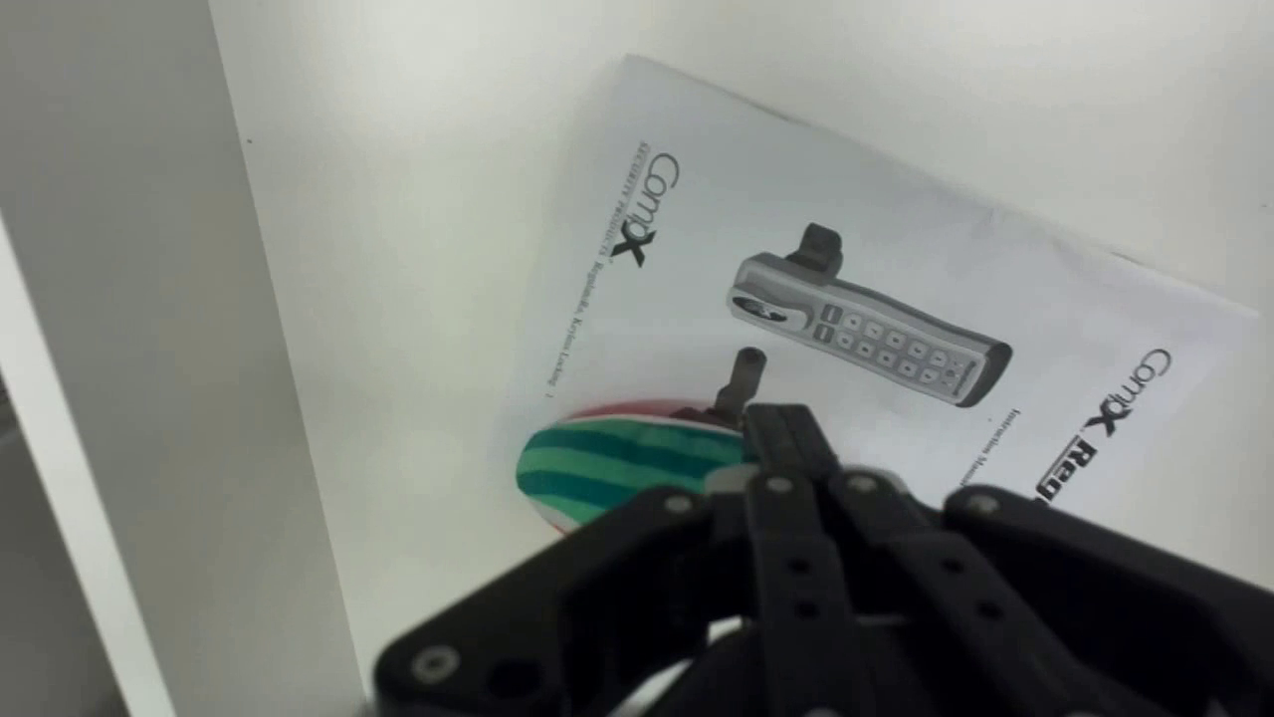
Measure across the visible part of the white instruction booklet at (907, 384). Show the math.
True size ≈ 22.3 cm
Opposite edges: (545, 239), (1128, 473)
Size in the image = √((1128 - 545)² + (473 - 239)²) = 628 px
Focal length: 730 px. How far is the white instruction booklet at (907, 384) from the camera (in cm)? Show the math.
Depth = focal length × true size / size in the image = 730 × 22.3 / 628 = 25.9 cm
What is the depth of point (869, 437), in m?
0.26
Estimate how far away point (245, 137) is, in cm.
24.1
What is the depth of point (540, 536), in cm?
28.9
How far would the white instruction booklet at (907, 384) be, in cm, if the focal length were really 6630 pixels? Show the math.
Depth = focal length × true size / size in the image = 6630 × 22.3 / 628 = 235.4 cm
